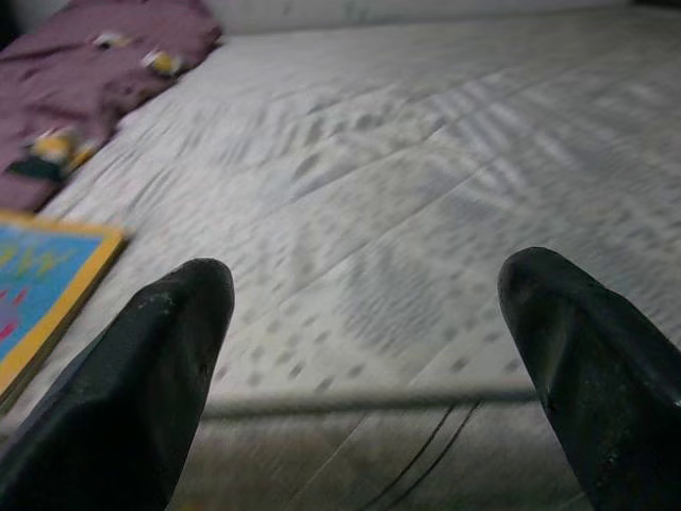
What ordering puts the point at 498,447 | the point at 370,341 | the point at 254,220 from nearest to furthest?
the point at 498,447 < the point at 370,341 < the point at 254,220

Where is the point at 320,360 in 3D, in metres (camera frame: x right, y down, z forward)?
(-0.012, 0.056, 0.236)

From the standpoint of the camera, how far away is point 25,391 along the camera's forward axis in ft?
0.77

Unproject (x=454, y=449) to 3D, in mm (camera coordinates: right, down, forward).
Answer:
(53, 91, 206)

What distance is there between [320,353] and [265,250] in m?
0.12

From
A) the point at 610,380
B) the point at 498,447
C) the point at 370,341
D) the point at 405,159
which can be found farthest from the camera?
the point at 405,159

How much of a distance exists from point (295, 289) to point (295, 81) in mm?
580

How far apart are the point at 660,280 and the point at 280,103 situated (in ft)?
1.76

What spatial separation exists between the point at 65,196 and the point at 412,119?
402 mm

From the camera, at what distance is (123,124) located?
62.1 centimetres

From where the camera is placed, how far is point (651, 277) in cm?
27.0

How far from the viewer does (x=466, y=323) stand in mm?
249

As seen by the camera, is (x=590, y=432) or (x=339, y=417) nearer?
(x=590, y=432)

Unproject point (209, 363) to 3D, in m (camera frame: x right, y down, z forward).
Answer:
(-0.028, 0.022, 0.089)

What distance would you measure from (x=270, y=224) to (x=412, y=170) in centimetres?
15.3

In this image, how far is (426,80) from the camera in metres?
0.71

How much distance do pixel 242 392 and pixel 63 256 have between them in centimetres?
20.1

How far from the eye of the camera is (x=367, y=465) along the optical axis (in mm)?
208

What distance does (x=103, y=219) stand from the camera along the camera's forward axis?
393 mm

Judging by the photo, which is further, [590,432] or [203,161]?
[203,161]

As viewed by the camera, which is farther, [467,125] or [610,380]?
[467,125]

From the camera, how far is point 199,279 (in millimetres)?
84

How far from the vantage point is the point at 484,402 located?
0.687ft
